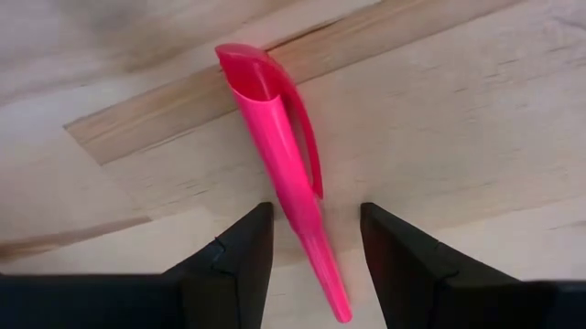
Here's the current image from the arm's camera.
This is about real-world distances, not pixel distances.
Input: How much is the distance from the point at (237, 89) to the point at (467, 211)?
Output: 0.091 meters
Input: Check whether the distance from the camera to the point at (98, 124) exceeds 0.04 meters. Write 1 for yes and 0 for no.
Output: 1
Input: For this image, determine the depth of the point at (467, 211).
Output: 0.106 meters
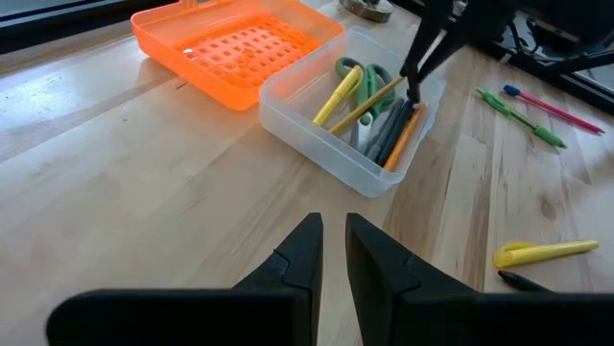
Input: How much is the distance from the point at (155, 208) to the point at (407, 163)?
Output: 0.184 meters
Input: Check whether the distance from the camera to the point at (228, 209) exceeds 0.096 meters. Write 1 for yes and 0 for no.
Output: 1
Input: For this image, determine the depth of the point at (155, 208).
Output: 0.195 meters
